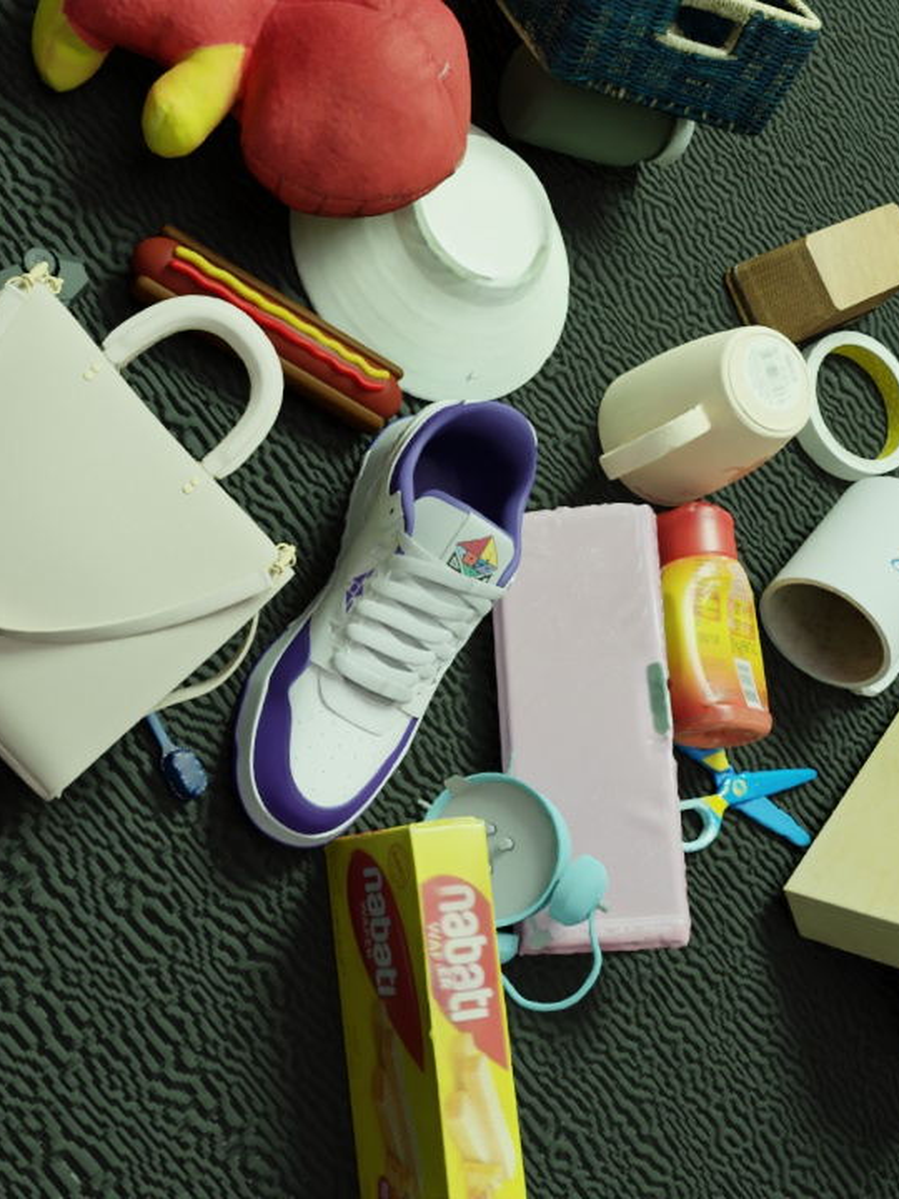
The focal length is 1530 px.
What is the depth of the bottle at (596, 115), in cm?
89.0
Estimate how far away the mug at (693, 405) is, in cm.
84.8
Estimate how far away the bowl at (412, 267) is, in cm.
82.7
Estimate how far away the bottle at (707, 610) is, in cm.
85.0
